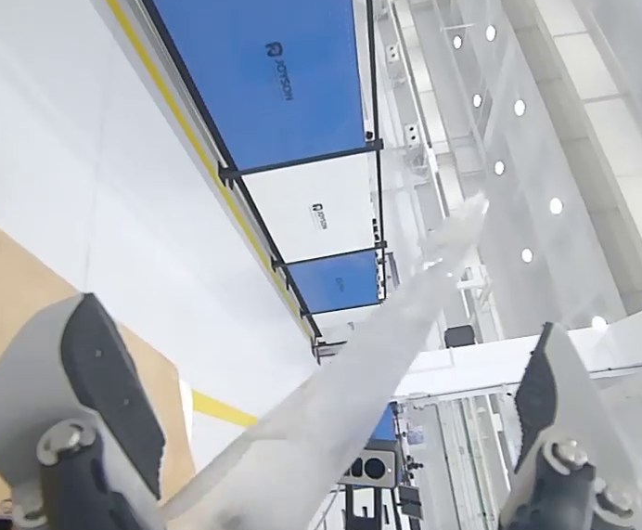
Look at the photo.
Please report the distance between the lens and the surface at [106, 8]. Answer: About 191 centimeters.
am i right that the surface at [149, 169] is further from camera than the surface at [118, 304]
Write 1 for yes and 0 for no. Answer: 1
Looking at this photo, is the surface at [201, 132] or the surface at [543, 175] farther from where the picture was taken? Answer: That's the surface at [543, 175].
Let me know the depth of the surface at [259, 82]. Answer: About 255 centimeters from the camera.
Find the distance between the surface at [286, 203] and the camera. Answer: Looks like 349 centimeters.
